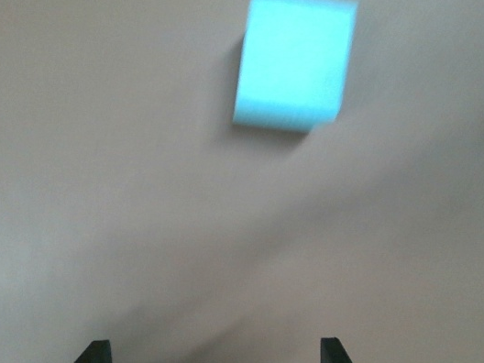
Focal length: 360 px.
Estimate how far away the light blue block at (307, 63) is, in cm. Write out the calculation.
Real span ≈ 5.9 cm
Endpoints: (242, 54), (346, 69)
Span in the image = sqrt((346 - 242)^2 + (69 - 54)^2) = 105 px
Depth = focal length * real span / span in the image = 360 * 5.9 / 105 = 20.2 cm
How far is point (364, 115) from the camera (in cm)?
26.1
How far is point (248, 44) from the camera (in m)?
0.196
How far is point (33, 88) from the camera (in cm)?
24.7
